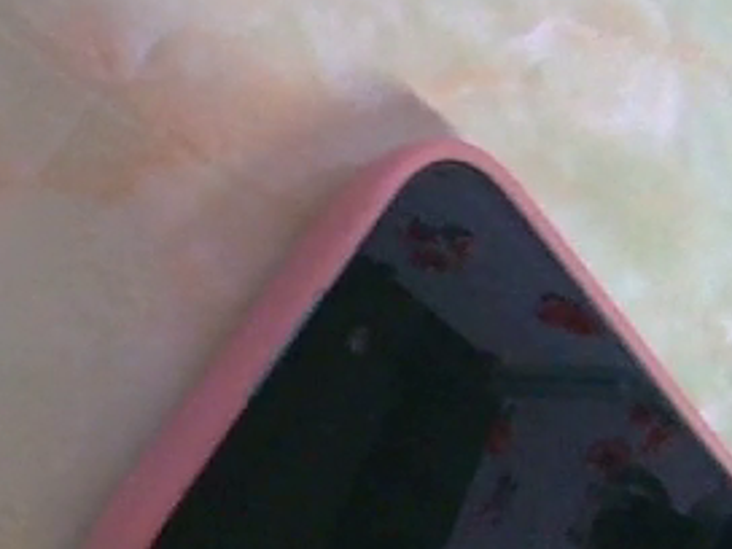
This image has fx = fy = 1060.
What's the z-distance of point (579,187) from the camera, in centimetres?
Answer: 16 cm.
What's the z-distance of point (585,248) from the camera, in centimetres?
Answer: 16 cm.
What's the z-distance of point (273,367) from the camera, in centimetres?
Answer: 11 cm.
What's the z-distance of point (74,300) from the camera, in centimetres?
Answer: 11 cm.
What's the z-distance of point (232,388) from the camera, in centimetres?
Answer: 11 cm.
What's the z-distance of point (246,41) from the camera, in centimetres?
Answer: 12 cm.
